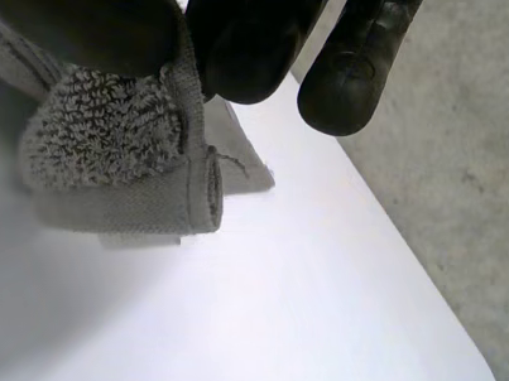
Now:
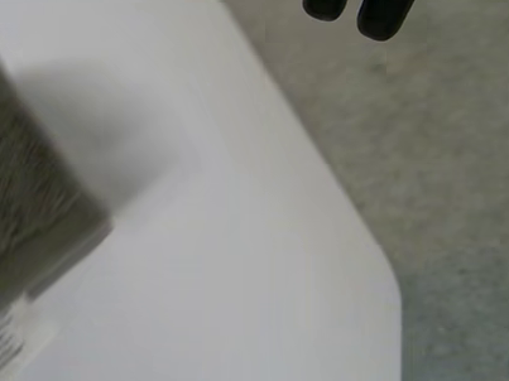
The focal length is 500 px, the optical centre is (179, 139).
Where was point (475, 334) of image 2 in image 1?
out of view
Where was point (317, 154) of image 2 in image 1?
[411, 255]
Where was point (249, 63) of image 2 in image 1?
[344, 170]
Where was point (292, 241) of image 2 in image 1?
[390, 344]
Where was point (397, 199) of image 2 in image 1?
[493, 303]
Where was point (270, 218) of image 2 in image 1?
[370, 322]
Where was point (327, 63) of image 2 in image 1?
[418, 171]
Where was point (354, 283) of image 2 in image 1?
out of view
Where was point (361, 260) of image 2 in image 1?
[459, 363]
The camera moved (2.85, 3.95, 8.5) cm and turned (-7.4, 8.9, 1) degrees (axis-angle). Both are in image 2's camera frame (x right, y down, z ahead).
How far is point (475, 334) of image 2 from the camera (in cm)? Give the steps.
In image 1: out of view, so can't triangulate
Estimated depth ≈ 59.6 cm
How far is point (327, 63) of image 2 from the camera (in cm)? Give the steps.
In image 1: (418, 171)
Lens distortion: small
Corrected for the turn = (418, 171) rotated by (7.4, -8.9, -1) degrees = (328, 103)
Parallax in y = 103 − 63 = 40 px
Pixels from centre = 103 − 139 = -36 px
Depth = (focal length × move down − pixels from centre × move ahead) / parallax = (500 × 3.95 − (-36) × 8.5) / 40 = (1975 − (-306)) / 40 = 2281 / 40 = 57.0 cm
